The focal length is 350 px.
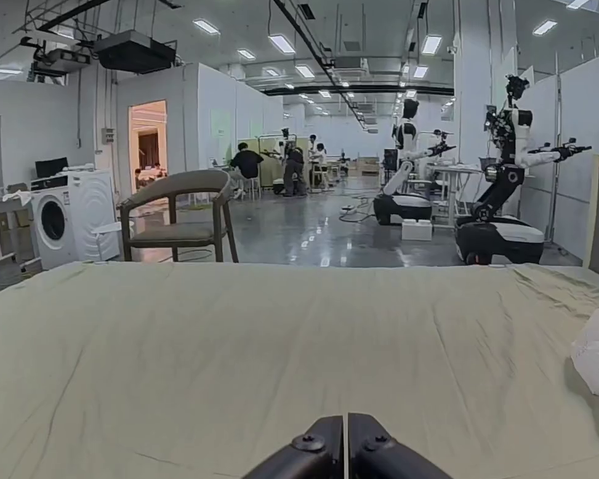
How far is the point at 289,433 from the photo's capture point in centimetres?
38.9

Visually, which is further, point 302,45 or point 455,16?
point 302,45

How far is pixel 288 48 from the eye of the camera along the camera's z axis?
7320 mm

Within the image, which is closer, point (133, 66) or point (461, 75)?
point (461, 75)

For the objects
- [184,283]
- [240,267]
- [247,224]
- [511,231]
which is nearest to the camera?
[184,283]

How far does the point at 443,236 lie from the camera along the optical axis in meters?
3.450

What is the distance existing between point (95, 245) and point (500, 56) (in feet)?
21.218

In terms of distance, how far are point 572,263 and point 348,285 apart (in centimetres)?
257.3

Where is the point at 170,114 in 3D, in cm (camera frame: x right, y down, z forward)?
(-290.6, -276.7, 724.9)

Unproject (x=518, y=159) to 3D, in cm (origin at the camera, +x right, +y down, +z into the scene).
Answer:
(156.5, -61.5, 216.5)

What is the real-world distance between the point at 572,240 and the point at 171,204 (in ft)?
10.701

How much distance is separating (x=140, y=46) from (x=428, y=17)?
581.9 cm

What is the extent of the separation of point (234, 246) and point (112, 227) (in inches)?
33.54

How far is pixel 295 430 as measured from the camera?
0.394m

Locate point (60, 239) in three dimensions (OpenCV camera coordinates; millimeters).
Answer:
(-2146, -43, 2695)

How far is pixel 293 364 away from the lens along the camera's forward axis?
0.544 m

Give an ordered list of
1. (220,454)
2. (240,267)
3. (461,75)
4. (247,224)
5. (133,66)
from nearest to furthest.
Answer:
1. (220,454)
2. (240,267)
3. (247,224)
4. (461,75)
5. (133,66)

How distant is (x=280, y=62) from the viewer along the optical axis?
7738mm

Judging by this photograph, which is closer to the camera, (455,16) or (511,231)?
(511,231)

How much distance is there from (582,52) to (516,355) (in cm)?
996.8

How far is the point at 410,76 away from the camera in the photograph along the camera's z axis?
7168 millimetres

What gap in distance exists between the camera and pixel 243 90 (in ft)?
25.588

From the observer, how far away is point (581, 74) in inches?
84.10
